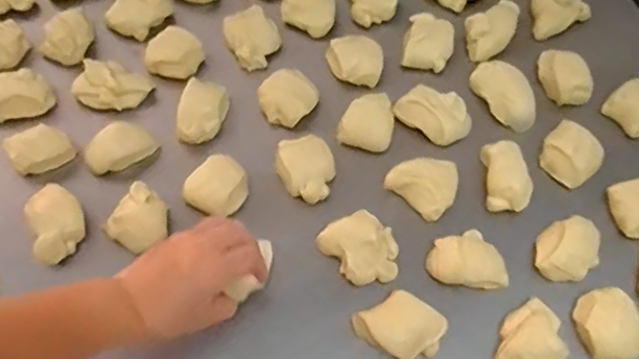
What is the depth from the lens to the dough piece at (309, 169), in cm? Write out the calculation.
Edge pixels: (309, 134), (309, 203)
Actual span parallel to the image plane ≈ 7.0 cm
Span in the image = 203 − 134 = 69 px
Focal length ≈ 650 px
Distance from the camera = focal length × actual span ÷ span in the image = 650 × 7.0 ÷ 69 = 65.9 cm
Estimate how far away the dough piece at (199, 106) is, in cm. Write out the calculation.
Edge pixels: (194, 77), (194, 144)
Actual span parallel to the image plane ≈ 7.2 cm
Span in the image = 144 − 77 = 67 px
Distance from the camera = focal length × actual span ÷ span in the image = 650 × 7.2 ÷ 67 = 69.9 cm
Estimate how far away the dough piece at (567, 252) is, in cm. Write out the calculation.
Edge pixels: (535, 244), (600, 244)
Actual span parallel to the image plane ≈ 6.3 cm
Span in the image = 600 − 535 = 65 px
Distance from the camera = focal length × actual span ÷ span in the image = 650 × 6.3 ÷ 65 = 63.0 cm
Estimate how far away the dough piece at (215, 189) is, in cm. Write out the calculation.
Edge pixels: (182, 188), (248, 188)
Actual span parallel to the image plane ≈ 6.6 cm
Span in the image = 248 − 182 = 66 px
Distance from the camera = focal length × actual span ÷ span in the image = 650 × 6.6 ÷ 66 = 65.0 cm
